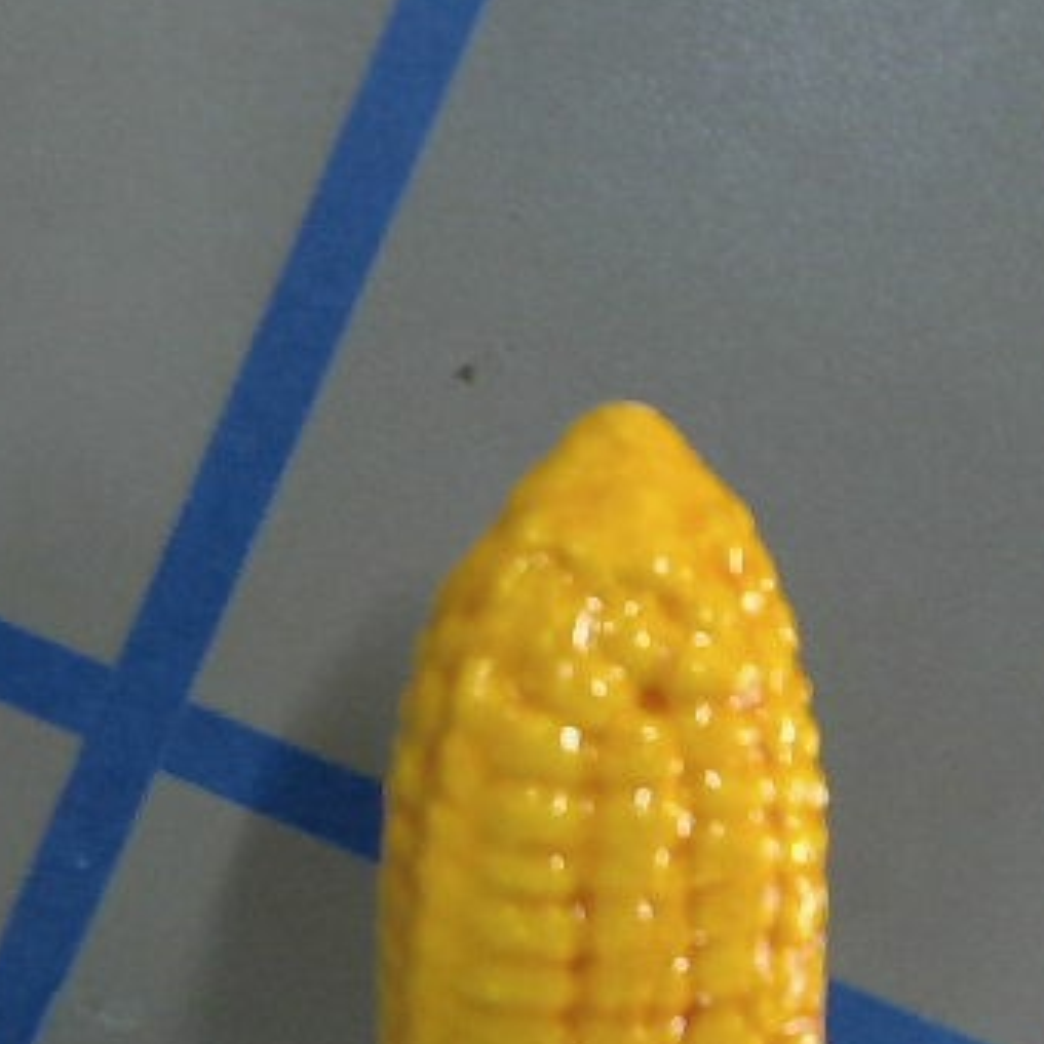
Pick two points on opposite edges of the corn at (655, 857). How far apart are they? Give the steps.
True size ≈ 4.0 cm
Edge pixels: (386, 857), (823, 857)
Size in the image = 823 - 386 = 437 px
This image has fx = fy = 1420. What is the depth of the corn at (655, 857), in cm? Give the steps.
Depth = focal length * true size / size in the image = 1420 * 4.0 / 437 = 13.0 cm
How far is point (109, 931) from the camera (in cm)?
18.2
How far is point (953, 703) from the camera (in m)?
0.182
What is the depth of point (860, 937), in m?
0.184
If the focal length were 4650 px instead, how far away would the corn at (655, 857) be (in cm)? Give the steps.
Depth = focal length * true size / size in the image = 4650 * 4.0 / 437 = 42.6 cm
